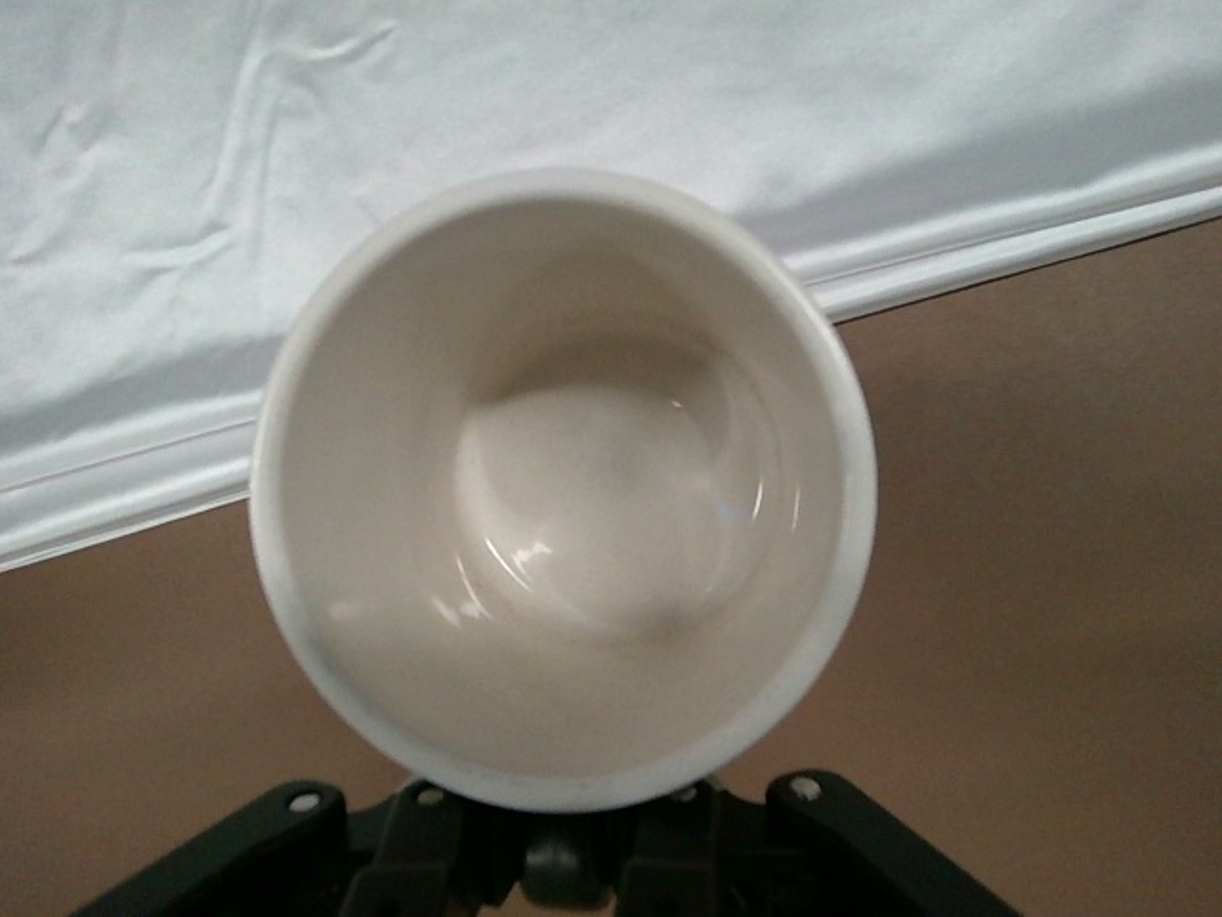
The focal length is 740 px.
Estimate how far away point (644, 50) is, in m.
0.31
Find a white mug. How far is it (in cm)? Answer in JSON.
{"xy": [562, 486], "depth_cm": 19.2}
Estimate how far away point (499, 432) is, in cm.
18.5
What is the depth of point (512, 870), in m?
0.12
